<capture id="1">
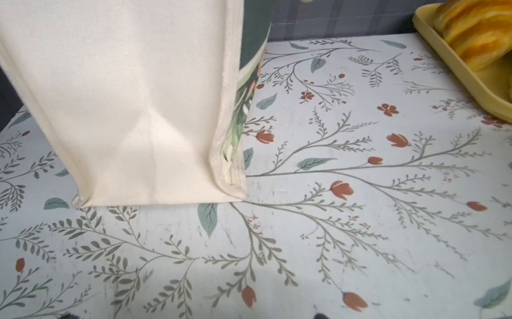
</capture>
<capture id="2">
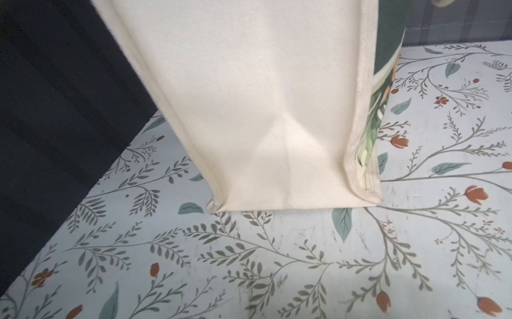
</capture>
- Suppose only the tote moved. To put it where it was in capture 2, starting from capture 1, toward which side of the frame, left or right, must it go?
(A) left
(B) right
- (B)
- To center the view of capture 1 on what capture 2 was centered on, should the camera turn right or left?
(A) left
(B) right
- (A)
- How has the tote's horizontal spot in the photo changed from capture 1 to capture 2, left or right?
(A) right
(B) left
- (A)
